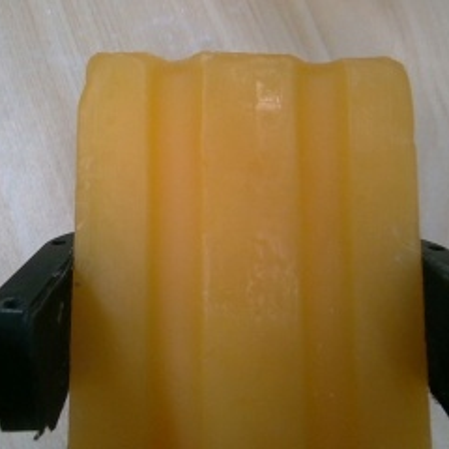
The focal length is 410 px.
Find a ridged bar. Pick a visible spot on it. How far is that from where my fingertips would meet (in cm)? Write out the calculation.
Where the fingertips would meet: pixel (231, 247), depth ~ 11.2 cm
Ridged bar: pixel (244, 262), depth ~ 7.4 cm
Forward = object depth - fingertip depth = 7.4 - 11.2 = -3.8 cm
Right of the fingertips ~ -0.1 cm
Down from the fingertips ~ 0.0 cm
Total distance = sqrt(forward**2 + right**2 + down**2) = sqrt((-3.8)**2 + (-0.1)**2 + 0.0**2) = 3.8 cm
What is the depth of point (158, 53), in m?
0.14
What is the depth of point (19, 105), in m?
0.14
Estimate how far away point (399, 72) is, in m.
0.08
